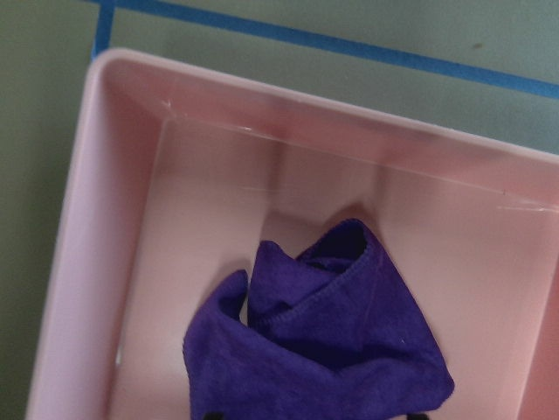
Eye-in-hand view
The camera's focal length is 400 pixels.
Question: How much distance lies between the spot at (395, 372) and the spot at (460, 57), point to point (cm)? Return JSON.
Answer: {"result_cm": 22.3}

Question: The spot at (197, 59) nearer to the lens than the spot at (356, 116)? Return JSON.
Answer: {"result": false}

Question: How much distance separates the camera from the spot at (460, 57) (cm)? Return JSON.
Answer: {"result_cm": 29.2}

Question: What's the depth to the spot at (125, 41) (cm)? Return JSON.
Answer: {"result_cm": 27.6}

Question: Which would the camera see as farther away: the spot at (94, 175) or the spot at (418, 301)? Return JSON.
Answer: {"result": "spot at (418, 301)"}

